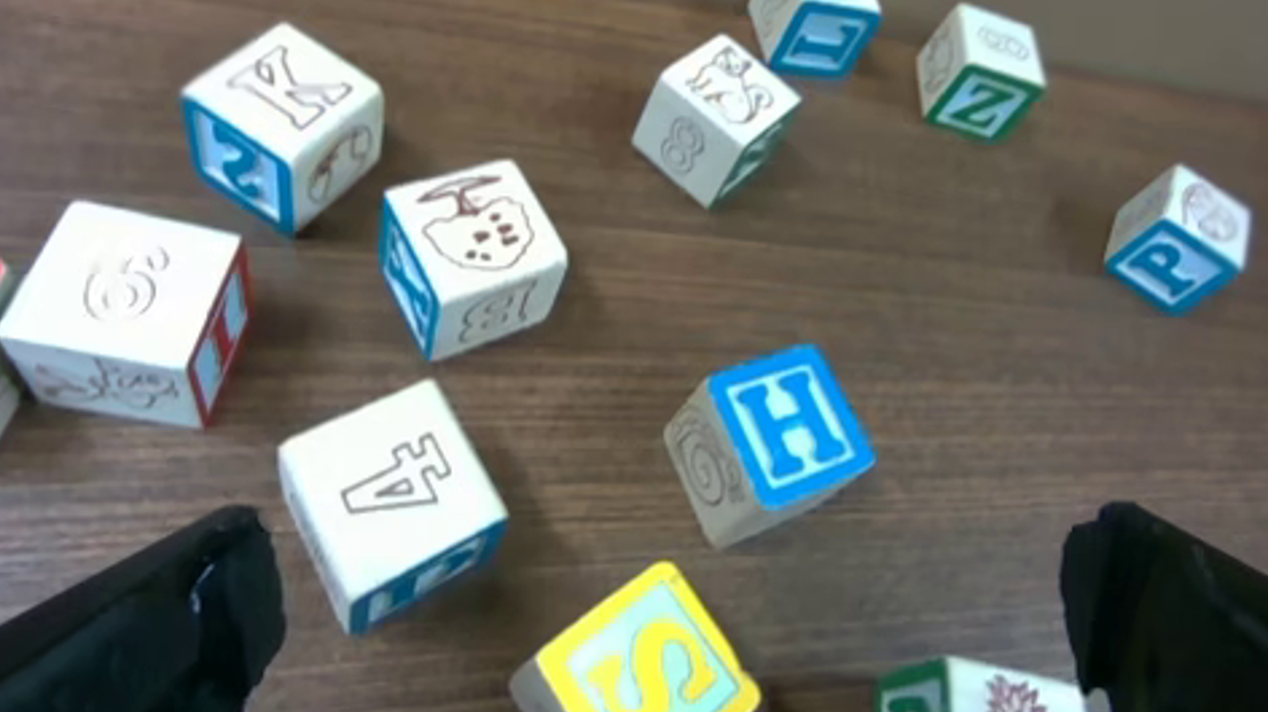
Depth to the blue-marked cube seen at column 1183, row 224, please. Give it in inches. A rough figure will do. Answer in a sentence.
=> The z-distance from the camera to the blue-marked cube seen at column 1183, row 224 is 11 in.
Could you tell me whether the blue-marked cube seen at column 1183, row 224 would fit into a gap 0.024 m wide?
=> no
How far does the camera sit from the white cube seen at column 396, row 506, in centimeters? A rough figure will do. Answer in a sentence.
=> The white cube seen at column 396, row 506 sits 15 cm from the camera.
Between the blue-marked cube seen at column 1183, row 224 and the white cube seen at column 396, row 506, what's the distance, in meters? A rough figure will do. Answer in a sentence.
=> The 3D distance between the blue-marked cube seen at column 1183, row 224 and the white cube seen at column 396, row 506 comes to 0.24 m.
